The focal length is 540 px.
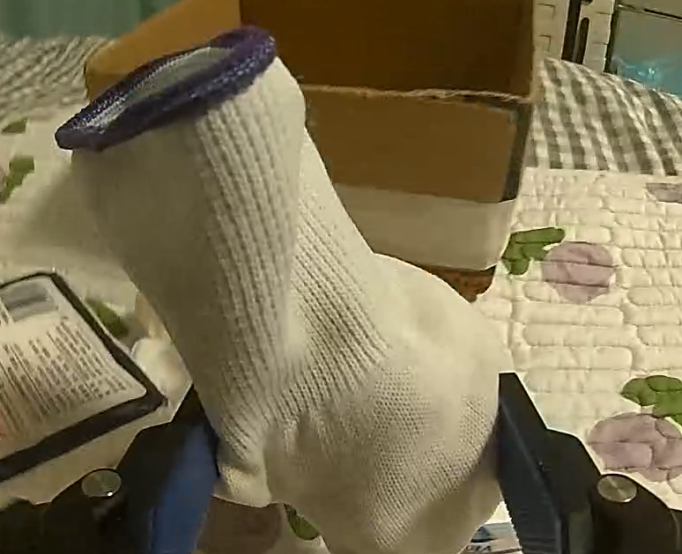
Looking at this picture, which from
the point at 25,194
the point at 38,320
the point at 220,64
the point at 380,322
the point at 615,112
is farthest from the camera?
the point at 615,112

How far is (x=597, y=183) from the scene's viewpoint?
332mm

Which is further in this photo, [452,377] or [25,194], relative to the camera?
[25,194]

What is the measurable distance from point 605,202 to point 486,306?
0.400ft

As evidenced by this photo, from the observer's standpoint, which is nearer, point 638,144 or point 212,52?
point 212,52

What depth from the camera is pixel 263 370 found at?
0.09m

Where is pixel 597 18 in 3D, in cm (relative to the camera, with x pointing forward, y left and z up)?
(141.0, -79.5, 79.1)

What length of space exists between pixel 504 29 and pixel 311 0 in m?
0.14

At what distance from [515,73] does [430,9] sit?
0.255ft

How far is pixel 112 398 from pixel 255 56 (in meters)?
0.14

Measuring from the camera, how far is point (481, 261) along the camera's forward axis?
250 mm

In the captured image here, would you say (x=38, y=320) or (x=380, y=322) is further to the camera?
(x=38, y=320)

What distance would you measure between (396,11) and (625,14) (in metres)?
1.49

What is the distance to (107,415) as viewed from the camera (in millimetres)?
166

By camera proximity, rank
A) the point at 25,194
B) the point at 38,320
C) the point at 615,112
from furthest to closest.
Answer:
the point at 615,112 > the point at 25,194 > the point at 38,320

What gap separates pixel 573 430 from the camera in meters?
0.22

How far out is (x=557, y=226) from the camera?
30.8 centimetres

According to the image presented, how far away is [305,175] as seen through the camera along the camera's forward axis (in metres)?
0.09

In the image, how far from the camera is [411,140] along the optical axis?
21.0 centimetres

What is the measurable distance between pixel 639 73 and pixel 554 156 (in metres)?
1.24

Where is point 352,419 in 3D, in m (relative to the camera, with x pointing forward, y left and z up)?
(0.098, -0.002, -0.026)

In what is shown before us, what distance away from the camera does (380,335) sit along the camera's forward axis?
0.10 metres

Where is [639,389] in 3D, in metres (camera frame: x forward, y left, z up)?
(0.229, -0.142, -0.056)
